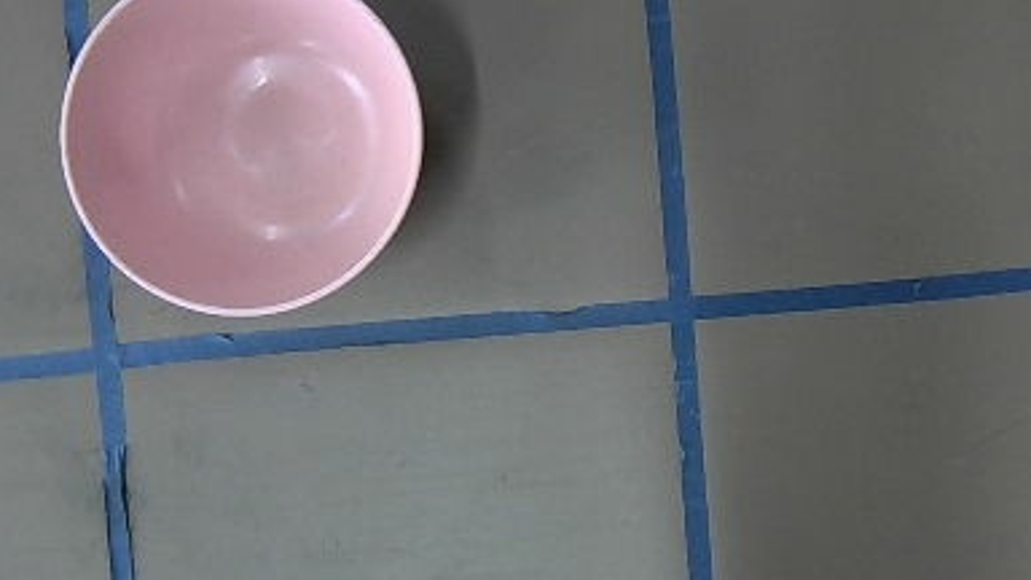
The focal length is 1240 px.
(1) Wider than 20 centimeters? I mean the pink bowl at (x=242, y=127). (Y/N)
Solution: N
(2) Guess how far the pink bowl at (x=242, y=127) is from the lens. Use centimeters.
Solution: In camera coordinates, the pink bowl at (x=242, y=127) has a depth of 51.2 centimeters.
